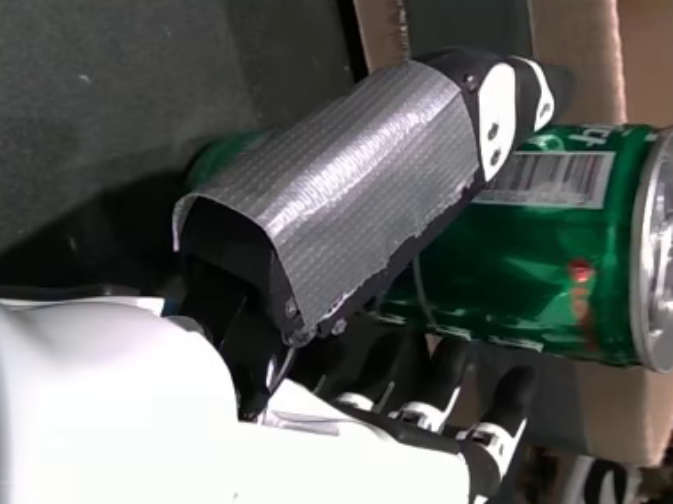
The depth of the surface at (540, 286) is one hundred forty-one millimetres.
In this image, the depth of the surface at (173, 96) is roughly one hundred ninety-nine millimetres.
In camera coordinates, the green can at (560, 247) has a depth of one hundred thirty-seven millimetres.
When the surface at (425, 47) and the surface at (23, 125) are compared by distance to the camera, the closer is the surface at (23, 125).
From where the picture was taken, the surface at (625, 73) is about three hundred seventy-five millimetres away.
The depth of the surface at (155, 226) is one hundred ninety-eight millimetres.
